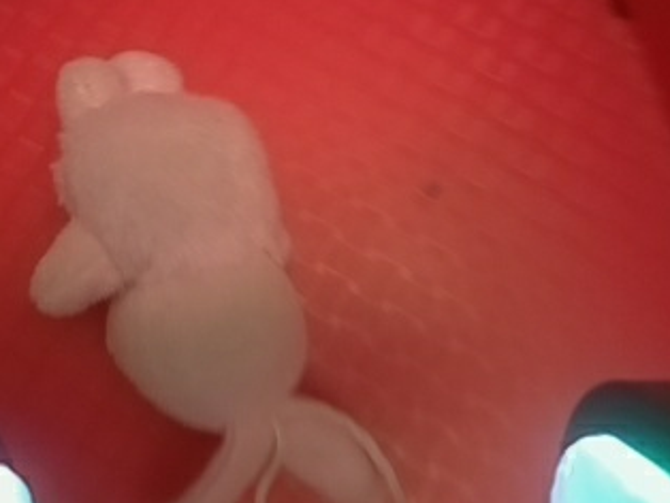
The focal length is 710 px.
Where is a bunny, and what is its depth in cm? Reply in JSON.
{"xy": [178, 248], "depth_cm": 12.2}
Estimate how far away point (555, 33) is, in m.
0.168
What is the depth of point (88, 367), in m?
0.153
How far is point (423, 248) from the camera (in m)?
0.158
